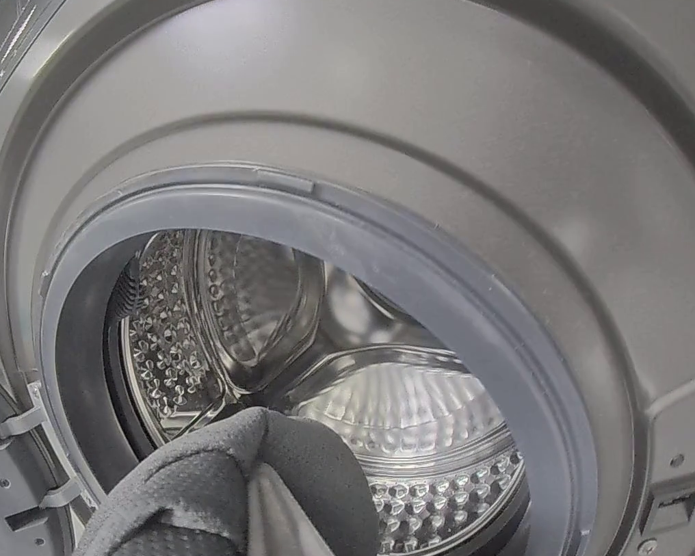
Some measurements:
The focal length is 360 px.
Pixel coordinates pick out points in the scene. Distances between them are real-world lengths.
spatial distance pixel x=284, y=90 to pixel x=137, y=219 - 8 centimetres
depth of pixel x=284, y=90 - 10 centimetres
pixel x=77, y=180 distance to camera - 13 centimetres
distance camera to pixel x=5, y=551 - 16 centimetres
